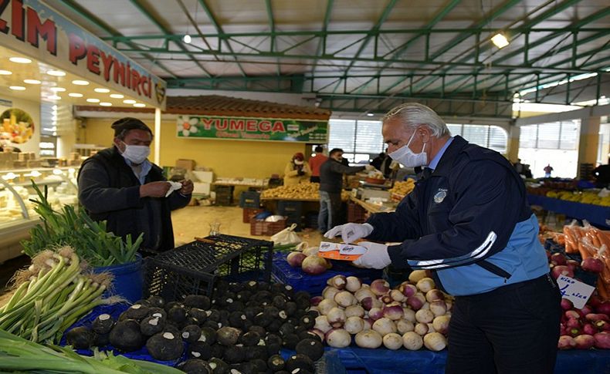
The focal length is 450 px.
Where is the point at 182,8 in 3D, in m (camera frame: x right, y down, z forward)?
(-2.85, -4.16, 10.43)

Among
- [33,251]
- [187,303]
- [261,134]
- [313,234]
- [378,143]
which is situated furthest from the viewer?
[378,143]

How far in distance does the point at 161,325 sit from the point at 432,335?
1.67 meters

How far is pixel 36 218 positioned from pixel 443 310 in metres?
5.77

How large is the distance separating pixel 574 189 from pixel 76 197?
464 inches

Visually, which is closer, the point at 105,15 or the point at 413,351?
the point at 413,351

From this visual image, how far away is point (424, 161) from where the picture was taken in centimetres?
238

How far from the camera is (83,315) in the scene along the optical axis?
205cm

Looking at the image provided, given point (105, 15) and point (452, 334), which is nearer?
point (452, 334)

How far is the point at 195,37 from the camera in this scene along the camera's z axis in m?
12.1

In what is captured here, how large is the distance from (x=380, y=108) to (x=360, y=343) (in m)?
21.9

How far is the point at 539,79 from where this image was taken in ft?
58.5

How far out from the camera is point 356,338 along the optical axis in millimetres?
2730

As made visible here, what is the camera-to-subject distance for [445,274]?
222 centimetres

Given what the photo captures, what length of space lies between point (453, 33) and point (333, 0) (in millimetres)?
4891

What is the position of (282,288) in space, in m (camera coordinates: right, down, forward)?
(-0.14, 0.63, 2.79)

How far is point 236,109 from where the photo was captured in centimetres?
1370

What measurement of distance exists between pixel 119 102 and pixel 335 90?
14.7m

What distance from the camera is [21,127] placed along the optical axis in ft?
31.8

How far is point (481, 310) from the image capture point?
7.14 feet

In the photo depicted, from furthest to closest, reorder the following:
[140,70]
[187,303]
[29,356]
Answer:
[140,70] > [187,303] > [29,356]

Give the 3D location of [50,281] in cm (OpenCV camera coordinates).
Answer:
(-114, 42, 200)

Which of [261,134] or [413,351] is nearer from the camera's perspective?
[413,351]
